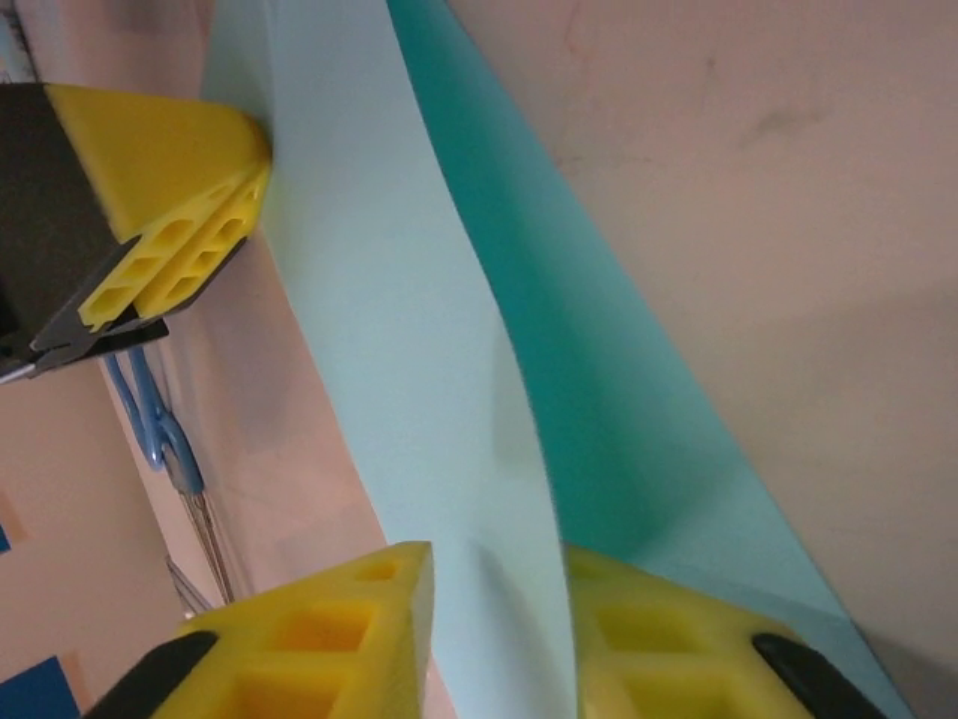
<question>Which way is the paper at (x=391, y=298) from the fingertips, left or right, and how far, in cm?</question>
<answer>2.1 cm left</answer>
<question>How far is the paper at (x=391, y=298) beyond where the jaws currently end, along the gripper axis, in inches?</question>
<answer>2.2 in</answer>
